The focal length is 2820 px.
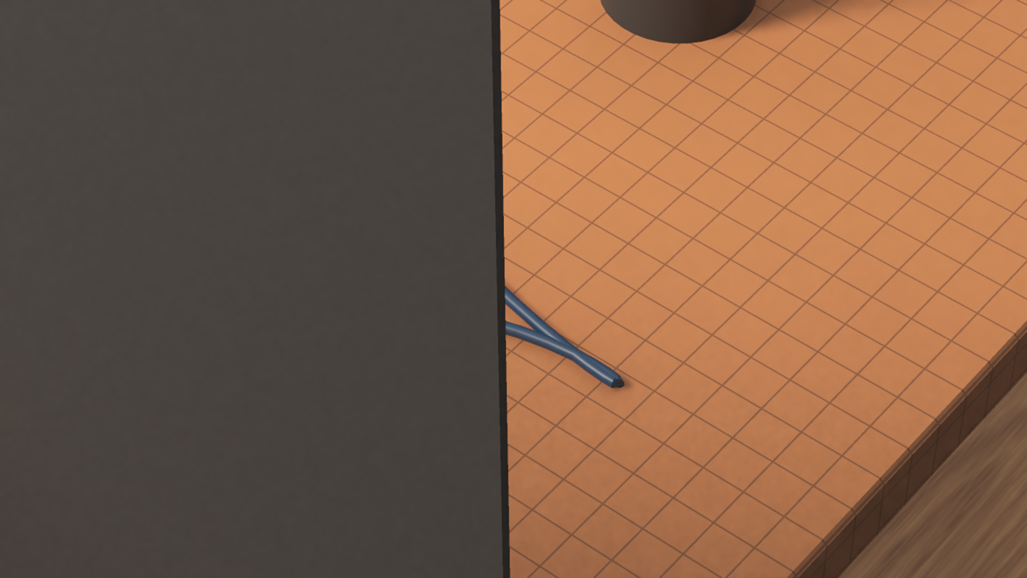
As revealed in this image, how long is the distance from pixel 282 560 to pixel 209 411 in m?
0.056

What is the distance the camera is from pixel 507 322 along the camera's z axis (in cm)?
94.6

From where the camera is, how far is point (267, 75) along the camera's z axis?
0.586 metres

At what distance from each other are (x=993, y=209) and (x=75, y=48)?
0.472m

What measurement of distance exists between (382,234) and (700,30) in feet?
1.467

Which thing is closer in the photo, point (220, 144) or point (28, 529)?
point (220, 144)

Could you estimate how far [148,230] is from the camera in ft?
2.064

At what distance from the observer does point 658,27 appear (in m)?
1.042

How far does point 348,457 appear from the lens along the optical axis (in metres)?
0.673

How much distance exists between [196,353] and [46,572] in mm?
110

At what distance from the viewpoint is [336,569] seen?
0.708 meters

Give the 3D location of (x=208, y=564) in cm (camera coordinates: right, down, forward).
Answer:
(-7.8, 7.0, 71.8)

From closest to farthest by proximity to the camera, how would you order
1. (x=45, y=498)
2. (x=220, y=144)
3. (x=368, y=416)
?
(x=220, y=144) → (x=368, y=416) → (x=45, y=498)

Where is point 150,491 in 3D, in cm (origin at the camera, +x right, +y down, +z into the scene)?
(-9.0, 5.0, 70.1)

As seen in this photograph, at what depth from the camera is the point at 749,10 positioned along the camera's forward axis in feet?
3.458

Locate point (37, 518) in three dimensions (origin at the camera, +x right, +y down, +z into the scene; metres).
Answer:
(-0.121, 0.059, 0.719)

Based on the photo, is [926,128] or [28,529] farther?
[926,128]

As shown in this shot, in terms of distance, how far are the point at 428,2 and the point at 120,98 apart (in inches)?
3.10

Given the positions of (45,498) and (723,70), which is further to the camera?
(723,70)

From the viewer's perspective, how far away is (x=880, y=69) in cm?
103.5

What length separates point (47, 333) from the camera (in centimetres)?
66.3

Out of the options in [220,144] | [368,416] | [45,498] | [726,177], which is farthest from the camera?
[726,177]

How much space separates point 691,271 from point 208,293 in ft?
1.154
